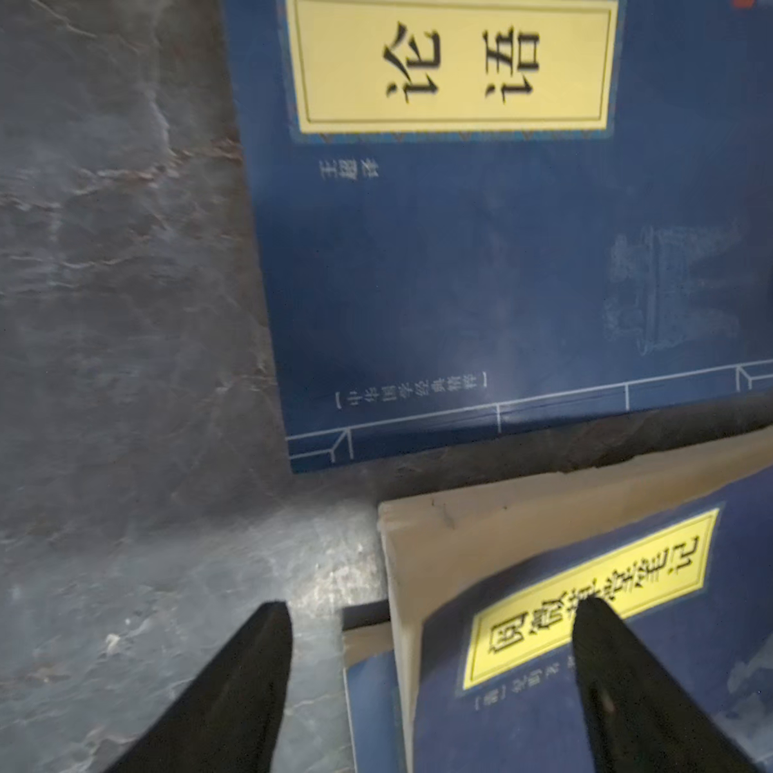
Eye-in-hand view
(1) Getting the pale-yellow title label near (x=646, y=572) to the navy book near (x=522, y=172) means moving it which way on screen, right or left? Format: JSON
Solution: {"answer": "left"}
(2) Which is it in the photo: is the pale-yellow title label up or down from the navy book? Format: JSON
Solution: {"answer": "down"}
